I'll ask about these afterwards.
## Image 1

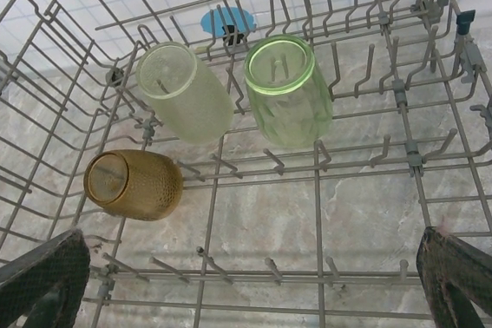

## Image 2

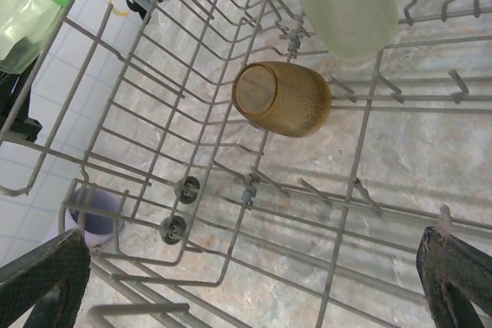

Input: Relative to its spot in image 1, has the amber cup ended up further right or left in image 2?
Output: right
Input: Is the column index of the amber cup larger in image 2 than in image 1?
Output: yes
